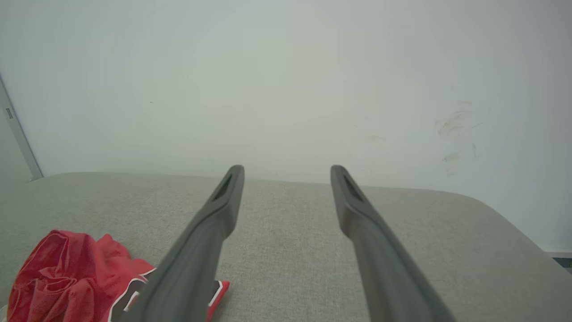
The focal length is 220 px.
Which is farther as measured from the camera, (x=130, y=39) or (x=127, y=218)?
(x=130, y=39)

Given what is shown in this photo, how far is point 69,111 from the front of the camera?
28.41 inches

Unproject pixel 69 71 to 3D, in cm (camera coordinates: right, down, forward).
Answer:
(-68.6, -27.9, 66.9)

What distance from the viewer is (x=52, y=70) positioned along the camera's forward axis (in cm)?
67.6

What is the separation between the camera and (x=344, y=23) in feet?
1.66

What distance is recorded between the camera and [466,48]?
48.4cm

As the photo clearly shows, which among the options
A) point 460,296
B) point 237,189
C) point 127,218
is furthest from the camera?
point 127,218

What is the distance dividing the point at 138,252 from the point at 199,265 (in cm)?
30.7

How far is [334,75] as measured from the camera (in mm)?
551

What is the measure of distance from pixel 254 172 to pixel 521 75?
2.372 feet

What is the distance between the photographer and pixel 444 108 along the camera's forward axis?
53.5cm

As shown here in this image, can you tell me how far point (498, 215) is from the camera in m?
0.38

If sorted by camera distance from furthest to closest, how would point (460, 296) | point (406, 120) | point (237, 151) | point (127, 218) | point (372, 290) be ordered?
point (237, 151)
point (406, 120)
point (127, 218)
point (460, 296)
point (372, 290)

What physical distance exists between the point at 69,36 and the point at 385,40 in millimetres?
904

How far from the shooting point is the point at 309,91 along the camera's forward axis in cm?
57.4

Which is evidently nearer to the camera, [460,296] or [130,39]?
[460,296]

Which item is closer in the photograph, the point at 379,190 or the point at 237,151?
the point at 379,190

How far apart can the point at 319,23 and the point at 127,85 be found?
0.59 metres

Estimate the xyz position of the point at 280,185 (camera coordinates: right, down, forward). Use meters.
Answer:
(-0.008, 0.060, 0.486)

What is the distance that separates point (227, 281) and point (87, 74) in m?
0.81

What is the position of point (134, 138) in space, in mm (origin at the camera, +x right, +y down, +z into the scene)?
(-493, -66, 713)

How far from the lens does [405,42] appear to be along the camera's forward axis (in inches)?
19.72

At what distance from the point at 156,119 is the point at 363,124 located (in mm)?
616
